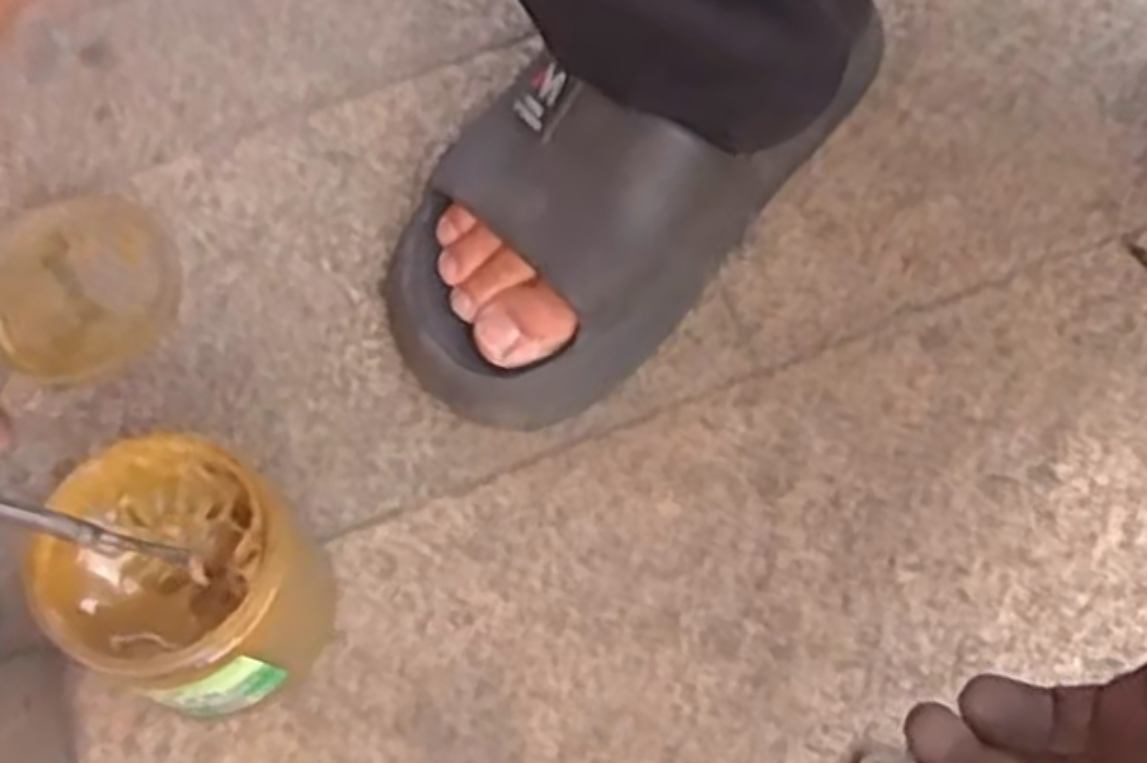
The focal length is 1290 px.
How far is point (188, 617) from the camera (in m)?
0.423
